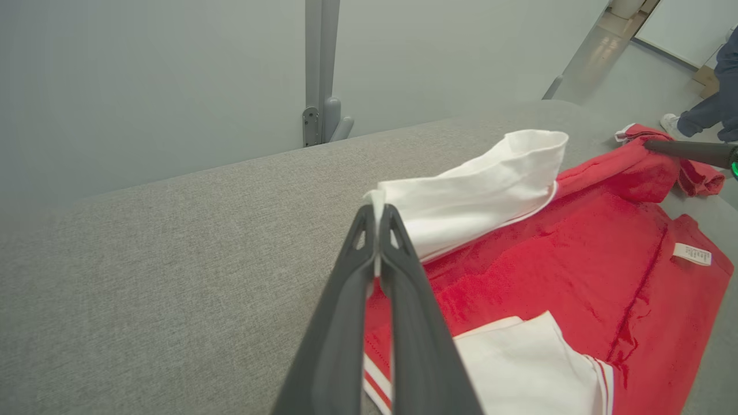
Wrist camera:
Query: Along the viewing direction, how far away is the surface at <273, 25>? Use centimeters. Reply in plain English.
Result: The surface at <273, 25> sits about 46.0 cm away.
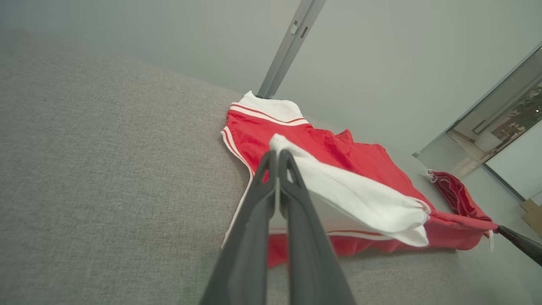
Query: Along the viewing direction, how far away is the surface at <194, 174>? Use centimeters. Reply in plain English.
Result: The surface at <194, 174> sits about 21.9 cm away.
